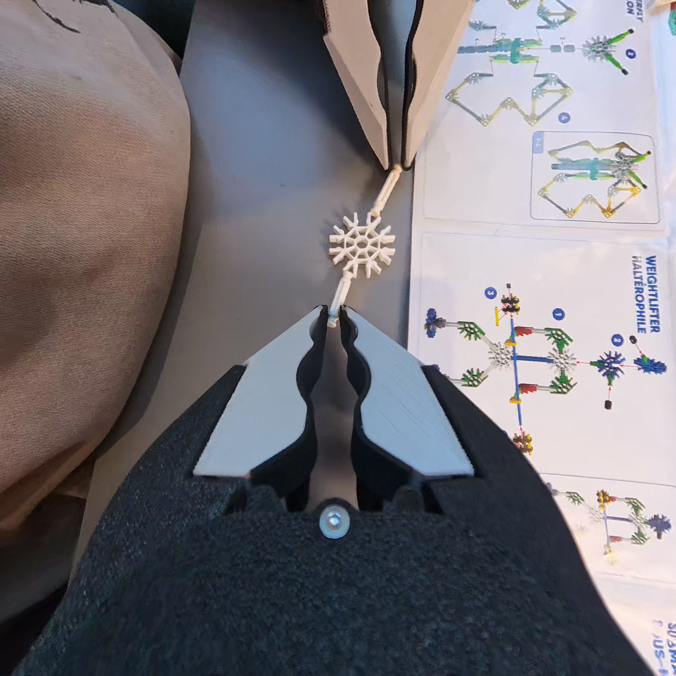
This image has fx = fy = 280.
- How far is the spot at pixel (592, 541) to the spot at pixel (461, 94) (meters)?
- 0.261 m
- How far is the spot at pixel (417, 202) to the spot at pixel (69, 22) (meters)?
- 0.175 m
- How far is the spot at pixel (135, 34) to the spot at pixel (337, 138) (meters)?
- 0.119 m
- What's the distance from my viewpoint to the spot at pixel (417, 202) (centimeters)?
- 16.8 cm
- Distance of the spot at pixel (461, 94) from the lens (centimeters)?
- 17.6 cm
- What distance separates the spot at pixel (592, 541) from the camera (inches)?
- 5.6 in
